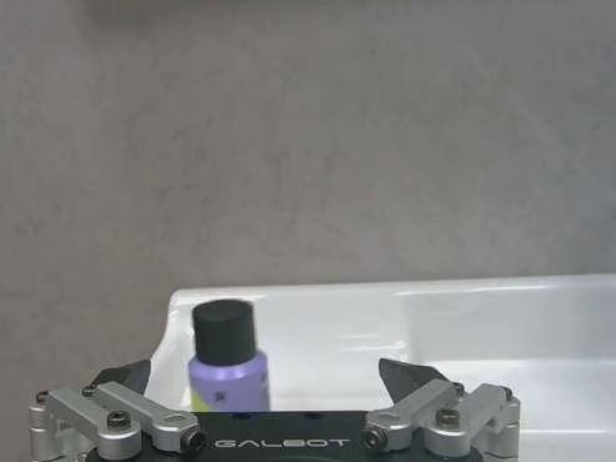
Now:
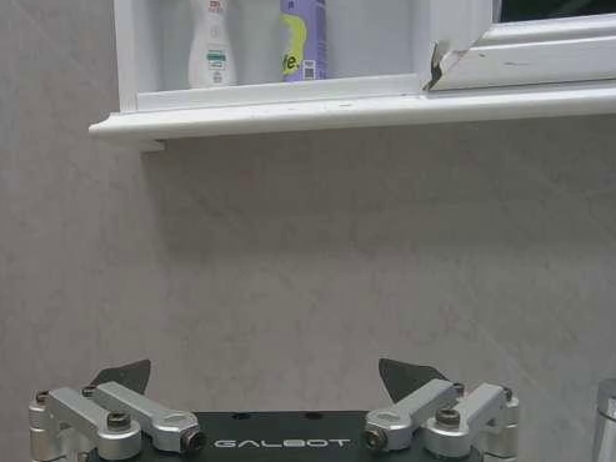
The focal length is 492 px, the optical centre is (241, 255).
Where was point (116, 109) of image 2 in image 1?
out of view
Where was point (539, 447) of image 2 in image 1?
[574, 249]
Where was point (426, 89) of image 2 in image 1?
out of view
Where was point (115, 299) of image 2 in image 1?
[34, 97]
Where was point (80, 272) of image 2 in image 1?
out of view
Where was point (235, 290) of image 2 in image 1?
[183, 69]
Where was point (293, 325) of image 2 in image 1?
[259, 111]
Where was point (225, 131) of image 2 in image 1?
out of view
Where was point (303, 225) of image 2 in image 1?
out of view
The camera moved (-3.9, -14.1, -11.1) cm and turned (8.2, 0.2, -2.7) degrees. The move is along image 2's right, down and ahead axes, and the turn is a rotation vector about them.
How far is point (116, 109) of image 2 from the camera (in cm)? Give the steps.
Match in image 1: out of view, so can't triangulate
Depth ~ 55.9 cm
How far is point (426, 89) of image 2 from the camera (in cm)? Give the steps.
Match in image 1: out of view, so can't triangulate
Depth ~ 41.2 cm
